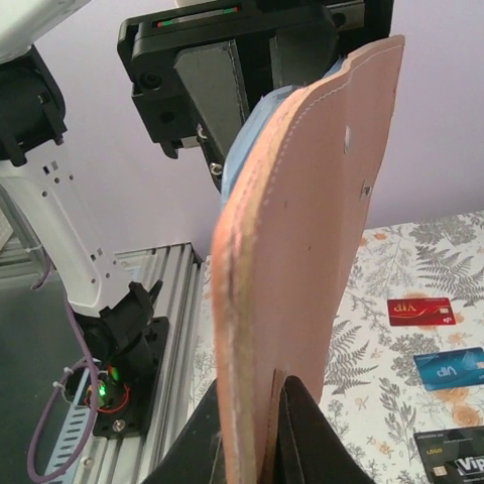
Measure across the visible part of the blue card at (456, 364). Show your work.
Actual size ≈ 4.6 cm
Opposite edges: (454, 350), (459, 386)
Apparent size = √((459 - 454)² + (386 - 350)²) = 36 px
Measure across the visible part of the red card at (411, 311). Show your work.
Actual size ≈ 8.4 cm
Opposite edges: (389, 312), (452, 311)
Apparent size = √((452 - 389)² + (312 - 311)²) = 63 px
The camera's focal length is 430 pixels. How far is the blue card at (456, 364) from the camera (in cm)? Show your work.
Distance = focal length × actual size / apparent size = 430 × 4.6 / 36 = 54.9 cm
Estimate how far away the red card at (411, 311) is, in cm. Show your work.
Distance = focal length × actual size / apparent size = 430 × 8.4 / 63 = 57.3 cm
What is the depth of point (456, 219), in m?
0.77
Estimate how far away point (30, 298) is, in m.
0.81
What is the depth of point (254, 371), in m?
0.06
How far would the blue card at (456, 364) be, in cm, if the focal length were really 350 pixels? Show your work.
Distance = focal length × actual size / apparent size = 350 × 4.6 / 36 = 44.7 cm
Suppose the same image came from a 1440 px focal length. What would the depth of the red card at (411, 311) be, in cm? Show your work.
Distance = focal length × actual size / apparent size = 1440 × 8.4 / 63 = 192.0 cm
